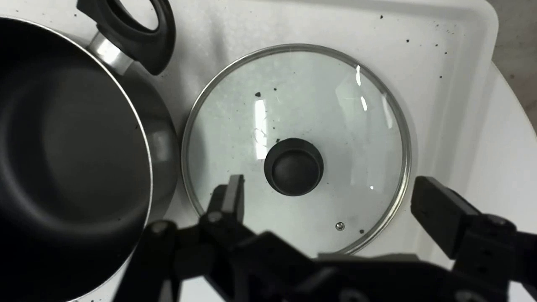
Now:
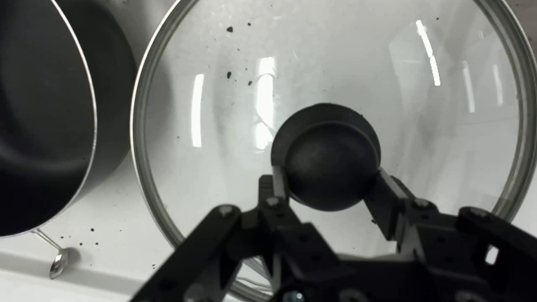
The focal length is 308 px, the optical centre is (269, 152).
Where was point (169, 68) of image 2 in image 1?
[204, 131]
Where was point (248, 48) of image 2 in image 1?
[276, 110]
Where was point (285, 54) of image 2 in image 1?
[310, 114]
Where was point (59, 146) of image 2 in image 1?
[98, 209]
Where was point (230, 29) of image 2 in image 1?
[259, 95]
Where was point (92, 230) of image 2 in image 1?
hidden
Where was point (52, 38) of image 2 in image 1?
[97, 111]
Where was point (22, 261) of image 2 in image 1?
out of view
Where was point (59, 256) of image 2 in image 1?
out of view
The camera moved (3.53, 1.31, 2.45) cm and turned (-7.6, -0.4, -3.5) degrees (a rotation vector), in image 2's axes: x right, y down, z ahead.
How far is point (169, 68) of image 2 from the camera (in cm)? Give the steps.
Same point in image 1: (204, 131)
Lens distortion: small
Without the rotation = (204, 131) rotated by (7.6, 0.4, 3.5) degrees = (208, 85)
Parallax in x = 208 - 169 = 39 px
Pixels from centre = 208 - 269 = -61 px
Depth = (focal length * move right - pixels from centre * move ahead) / parallax = (308 * 3.53 - (-61) * 2.45) / 39 = (1087.24 - (-149.45)) / 39 = 1236.69 / 39 = 31.7 cm
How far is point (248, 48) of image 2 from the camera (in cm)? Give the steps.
Same point in image 1: (276, 110)
Lens distortion: small
Without the rotation = (276, 110) rotated by (7.6, 0.4, 3.5) degrees = (282, 68)
Parallax in x = 282 - 248 = 34 px
Pixels from centre = 282 - 269 = 13 px
Depth = (focal length * move right - pixels from centre * move ahead) / parallax = (308 * 3.53 - 13 * 2.45) / 34 = (1087.24 - 31.85) / 34 = 1055.39 / 34 = 31.0 cm
